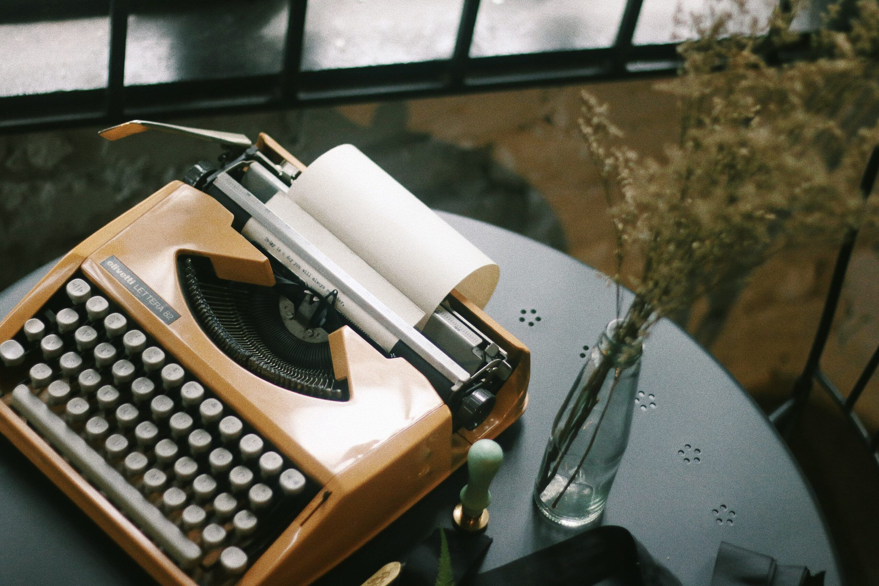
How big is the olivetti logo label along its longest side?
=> 6.7 cm
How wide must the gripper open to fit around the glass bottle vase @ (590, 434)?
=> 5.4 cm
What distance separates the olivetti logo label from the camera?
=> 96.0 cm
